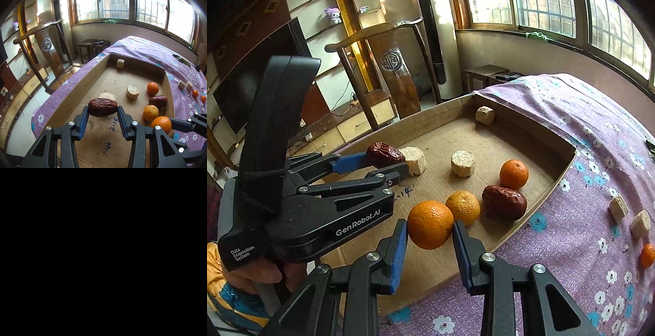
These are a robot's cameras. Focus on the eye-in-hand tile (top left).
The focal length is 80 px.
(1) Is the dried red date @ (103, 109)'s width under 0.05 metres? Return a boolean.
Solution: True
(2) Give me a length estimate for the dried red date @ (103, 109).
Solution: 0.042 metres
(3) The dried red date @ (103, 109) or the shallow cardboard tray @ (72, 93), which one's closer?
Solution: The dried red date
